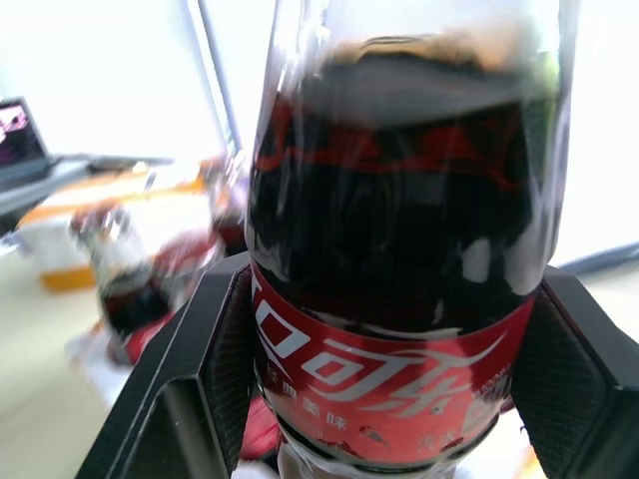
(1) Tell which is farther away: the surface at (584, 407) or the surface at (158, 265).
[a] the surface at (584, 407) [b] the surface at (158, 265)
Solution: b
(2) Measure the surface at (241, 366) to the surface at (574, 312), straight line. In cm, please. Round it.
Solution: 6 cm
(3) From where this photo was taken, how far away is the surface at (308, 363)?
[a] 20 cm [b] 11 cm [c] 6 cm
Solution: c
